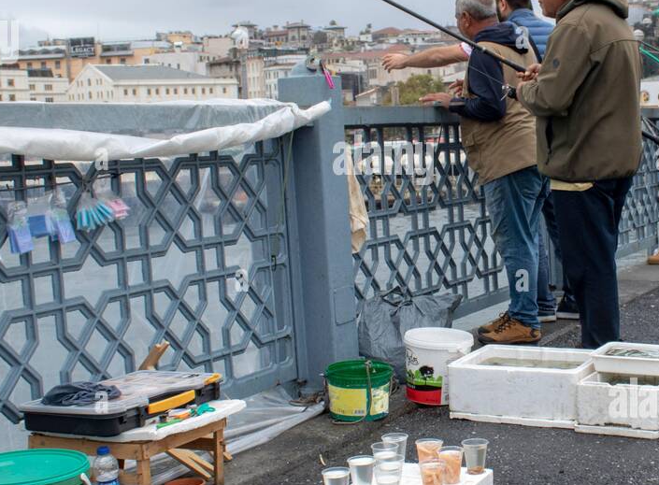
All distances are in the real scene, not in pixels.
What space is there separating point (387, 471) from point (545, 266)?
367cm

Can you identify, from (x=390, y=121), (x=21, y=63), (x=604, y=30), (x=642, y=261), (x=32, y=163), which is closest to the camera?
(x=32, y=163)

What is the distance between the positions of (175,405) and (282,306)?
1366 mm

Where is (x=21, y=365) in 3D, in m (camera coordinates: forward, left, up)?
(3.93, 1.13, -0.45)

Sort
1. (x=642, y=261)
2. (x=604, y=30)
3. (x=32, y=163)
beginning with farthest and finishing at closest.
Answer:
(x=642, y=261) > (x=604, y=30) > (x=32, y=163)

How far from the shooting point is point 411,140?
6.24m

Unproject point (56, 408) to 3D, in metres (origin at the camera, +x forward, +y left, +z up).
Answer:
(3.82, 0.98, -0.59)

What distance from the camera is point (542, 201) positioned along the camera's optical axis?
20.5 feet

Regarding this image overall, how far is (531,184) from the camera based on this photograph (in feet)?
19.6

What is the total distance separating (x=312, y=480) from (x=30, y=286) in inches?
53.2

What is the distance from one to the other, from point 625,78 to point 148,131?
2.27m

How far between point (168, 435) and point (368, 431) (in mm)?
1278

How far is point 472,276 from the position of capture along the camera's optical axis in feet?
22.5

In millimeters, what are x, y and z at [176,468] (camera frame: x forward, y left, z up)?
(4417, 635, -940)

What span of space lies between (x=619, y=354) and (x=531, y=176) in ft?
4.72

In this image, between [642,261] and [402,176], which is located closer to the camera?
[402,176]

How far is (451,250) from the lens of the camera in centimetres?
665

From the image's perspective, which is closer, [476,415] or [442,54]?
[476,415]

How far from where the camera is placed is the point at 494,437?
466cm

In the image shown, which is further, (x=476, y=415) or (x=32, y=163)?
(x=476, y=415)

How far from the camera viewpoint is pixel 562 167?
5.07m

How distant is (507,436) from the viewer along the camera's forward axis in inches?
184

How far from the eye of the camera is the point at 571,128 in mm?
5030
